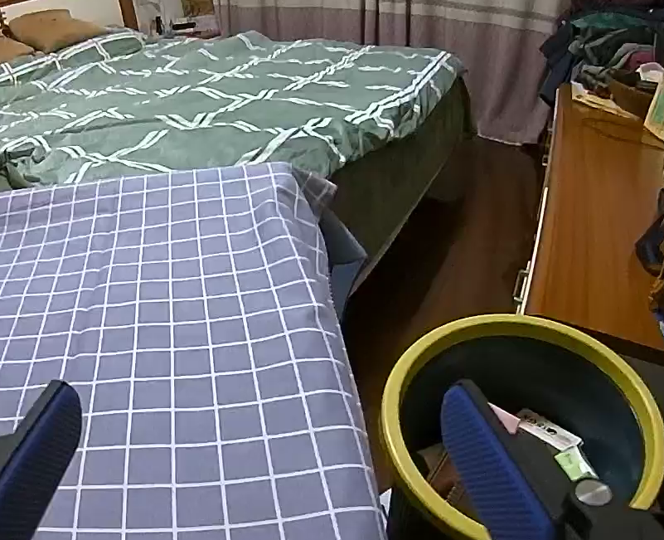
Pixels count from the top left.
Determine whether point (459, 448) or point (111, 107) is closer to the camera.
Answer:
I'd say point (459, 448).
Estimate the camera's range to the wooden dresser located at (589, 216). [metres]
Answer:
Close to 0.9m.
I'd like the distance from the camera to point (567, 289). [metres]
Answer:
Approximately 0.7m.
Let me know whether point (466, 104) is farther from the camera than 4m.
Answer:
No.
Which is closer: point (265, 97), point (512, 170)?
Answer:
The nearer one is point (265, 97).
